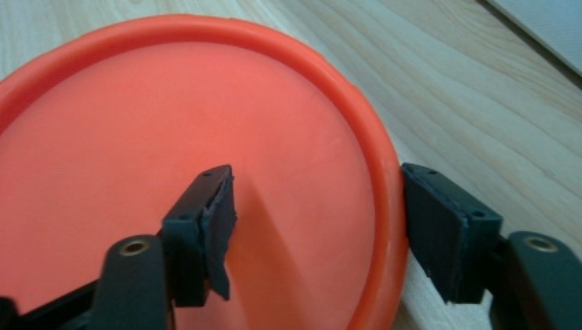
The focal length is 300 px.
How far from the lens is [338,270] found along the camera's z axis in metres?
0.087

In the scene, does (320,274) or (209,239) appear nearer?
(209,239)

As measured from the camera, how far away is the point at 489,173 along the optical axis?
0.112 metres

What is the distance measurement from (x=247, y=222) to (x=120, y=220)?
42 mm

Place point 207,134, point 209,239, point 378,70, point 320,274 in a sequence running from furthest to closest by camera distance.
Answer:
1. point 378,70
2. point 207,134
3. point 320,274
4. point 209,239

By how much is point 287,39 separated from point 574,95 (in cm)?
12.1

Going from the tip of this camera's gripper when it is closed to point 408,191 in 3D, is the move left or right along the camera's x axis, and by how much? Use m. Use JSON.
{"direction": "right", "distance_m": 0.025}

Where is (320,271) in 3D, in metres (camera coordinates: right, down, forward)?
(0.009, 0.031, 0.087)

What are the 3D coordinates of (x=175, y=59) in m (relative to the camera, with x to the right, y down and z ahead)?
(-0.048, -0.044, 0.124)

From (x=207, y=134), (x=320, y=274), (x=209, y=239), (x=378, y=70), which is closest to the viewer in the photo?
(x=209, y=239)

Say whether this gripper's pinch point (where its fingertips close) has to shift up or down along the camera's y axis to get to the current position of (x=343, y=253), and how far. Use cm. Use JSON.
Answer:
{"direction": "down", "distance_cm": 2.0}

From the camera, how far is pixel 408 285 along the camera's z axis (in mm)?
95

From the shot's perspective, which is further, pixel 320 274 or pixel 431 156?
pixel 431 156

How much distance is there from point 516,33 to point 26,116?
0.704 feet

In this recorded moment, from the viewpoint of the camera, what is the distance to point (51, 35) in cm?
15.7

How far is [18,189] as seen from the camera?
0.102 meters

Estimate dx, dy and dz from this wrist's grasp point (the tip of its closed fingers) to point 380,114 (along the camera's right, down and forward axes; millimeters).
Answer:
(29, -28, 13)

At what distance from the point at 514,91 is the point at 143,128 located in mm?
151

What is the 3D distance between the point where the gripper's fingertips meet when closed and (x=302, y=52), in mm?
50

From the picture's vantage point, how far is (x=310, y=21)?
151 millimetres

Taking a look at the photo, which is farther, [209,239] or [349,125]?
[349,125]

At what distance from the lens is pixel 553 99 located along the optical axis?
12.3 centimetres

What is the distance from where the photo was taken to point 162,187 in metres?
0.100

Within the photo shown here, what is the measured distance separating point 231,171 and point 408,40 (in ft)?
0.355

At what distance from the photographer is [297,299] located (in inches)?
3.33

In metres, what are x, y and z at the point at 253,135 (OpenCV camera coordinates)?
(-0.013, -0.010, 0.106)

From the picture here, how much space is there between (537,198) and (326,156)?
79 mm
